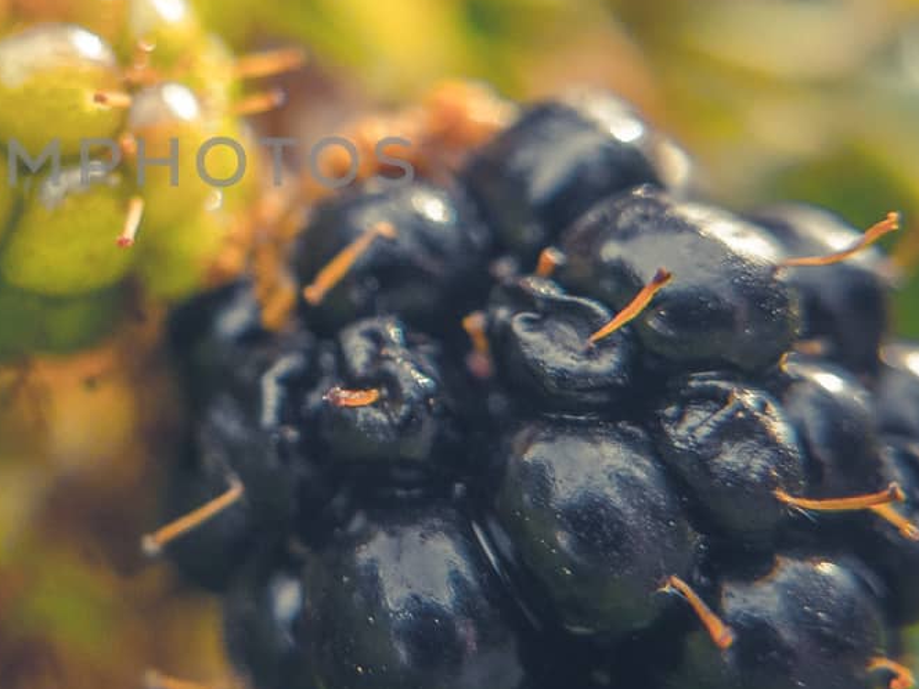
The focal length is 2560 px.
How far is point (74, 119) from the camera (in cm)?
6.2
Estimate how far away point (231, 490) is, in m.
0.062
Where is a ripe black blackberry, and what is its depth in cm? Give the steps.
Pixel: (584, 505)
Endpoints: (186, 306), (910, 671)
Size in pixels = √((910 - 186)² + (671 - 306)²) = 811 px
Real size ≈ 1.9 cm
Depth = focal length × real size / size in pixels = 2560 × 1.9 / 811 = 6.0 cm
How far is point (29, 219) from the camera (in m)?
0.062
